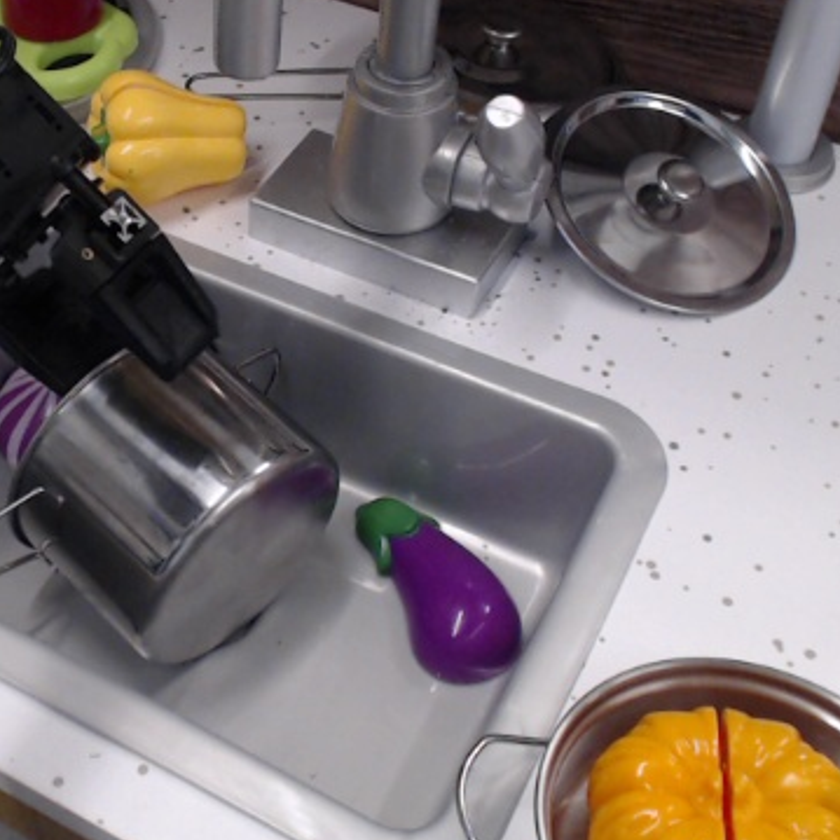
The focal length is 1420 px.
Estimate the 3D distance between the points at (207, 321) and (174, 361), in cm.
1.8
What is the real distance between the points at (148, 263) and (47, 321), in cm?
6.1
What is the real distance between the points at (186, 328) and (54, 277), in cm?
4.6
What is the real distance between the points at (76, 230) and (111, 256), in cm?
1.2
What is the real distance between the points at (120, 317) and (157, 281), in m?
0.02
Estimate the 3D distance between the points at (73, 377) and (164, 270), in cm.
6.4
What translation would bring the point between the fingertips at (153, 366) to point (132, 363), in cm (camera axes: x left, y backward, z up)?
0.8, -2.8, 0.0
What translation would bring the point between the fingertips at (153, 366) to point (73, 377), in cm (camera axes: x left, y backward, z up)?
2.7, -1.7, -0.4
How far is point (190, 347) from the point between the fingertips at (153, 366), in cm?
3.3
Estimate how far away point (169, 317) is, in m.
0.42
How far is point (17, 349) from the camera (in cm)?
46.3
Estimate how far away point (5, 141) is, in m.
0.43
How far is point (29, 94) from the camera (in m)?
0.44
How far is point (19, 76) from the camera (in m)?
0.44
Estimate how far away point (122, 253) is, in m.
0.40
